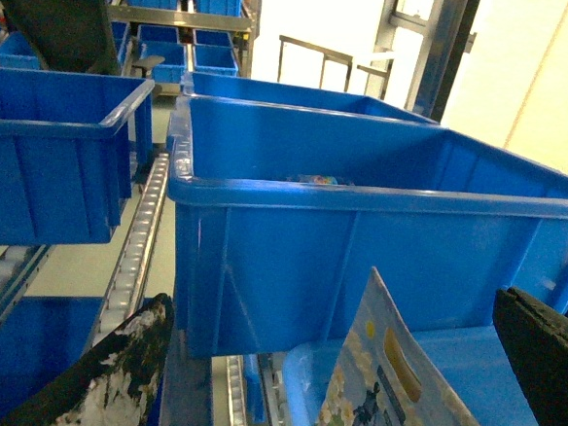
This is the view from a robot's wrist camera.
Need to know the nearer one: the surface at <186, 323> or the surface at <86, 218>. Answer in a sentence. The nearer to the camera, of the surface at <186, 323> and the surface at <86, 218>, is the surface at <186, 323>.
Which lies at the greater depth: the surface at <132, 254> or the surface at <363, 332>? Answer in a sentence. Of the surface at <132, 254> and the surface at <363, 332>, the one with the larger depth is the surface at <132, 254>.
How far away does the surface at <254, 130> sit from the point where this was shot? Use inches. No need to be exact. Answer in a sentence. The camera sees the surface at <254, 130> at a depth of 24 inches.
